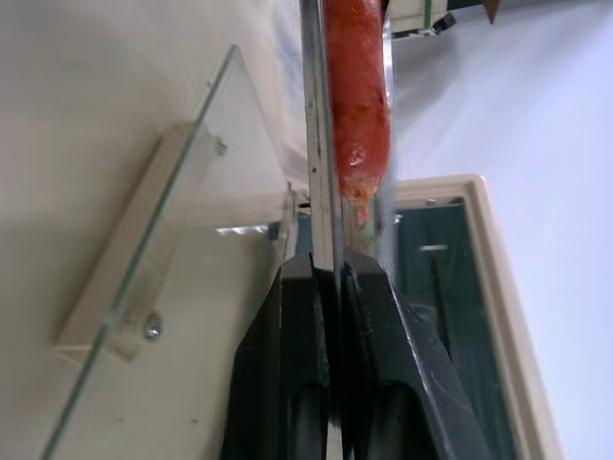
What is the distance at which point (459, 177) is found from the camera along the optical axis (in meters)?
0.30

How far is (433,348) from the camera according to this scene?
6.4 cm

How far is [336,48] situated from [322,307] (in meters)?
0.07

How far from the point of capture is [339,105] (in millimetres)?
96

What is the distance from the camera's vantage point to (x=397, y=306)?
0.07m

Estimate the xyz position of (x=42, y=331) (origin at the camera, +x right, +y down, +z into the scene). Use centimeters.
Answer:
(-9.3, 3.7, 13.5)

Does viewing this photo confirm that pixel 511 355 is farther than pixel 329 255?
Yes

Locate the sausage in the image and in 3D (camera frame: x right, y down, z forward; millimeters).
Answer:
(359, 85), at (16, -39, 101)

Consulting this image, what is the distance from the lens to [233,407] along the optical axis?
0.06 meters

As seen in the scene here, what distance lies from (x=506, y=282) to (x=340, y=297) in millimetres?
206

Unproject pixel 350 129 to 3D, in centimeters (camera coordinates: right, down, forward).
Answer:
(1.3, -2.6, 9.8)

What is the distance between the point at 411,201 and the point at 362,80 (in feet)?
0.76

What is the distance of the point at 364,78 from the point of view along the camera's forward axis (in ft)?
0.34

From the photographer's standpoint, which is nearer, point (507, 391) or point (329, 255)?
point (329, 255)

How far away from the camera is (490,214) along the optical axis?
0.886 ft

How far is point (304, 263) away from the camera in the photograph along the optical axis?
81 millimetres

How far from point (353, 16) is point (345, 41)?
10 mm
